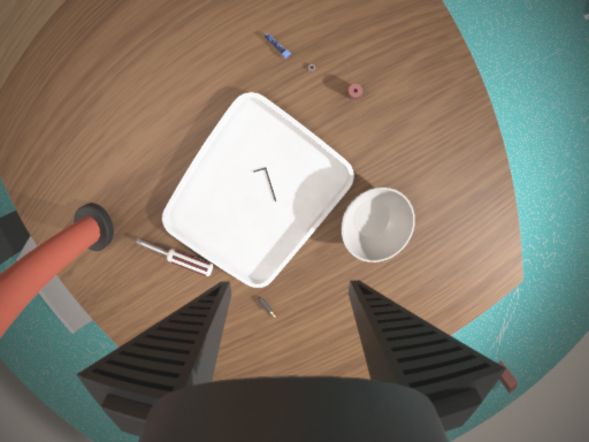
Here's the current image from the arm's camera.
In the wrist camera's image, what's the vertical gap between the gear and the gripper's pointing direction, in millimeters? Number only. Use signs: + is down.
-127
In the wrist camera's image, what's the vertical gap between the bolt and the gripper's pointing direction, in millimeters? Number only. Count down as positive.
-194
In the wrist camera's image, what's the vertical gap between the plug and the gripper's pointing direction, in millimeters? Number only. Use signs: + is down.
+231
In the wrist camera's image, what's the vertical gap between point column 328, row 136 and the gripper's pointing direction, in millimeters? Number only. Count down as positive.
-59
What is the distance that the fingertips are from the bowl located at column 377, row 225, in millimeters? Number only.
340
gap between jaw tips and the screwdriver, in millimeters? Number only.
342
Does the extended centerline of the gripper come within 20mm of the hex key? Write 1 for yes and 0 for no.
0
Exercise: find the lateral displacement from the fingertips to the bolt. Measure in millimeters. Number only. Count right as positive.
-15
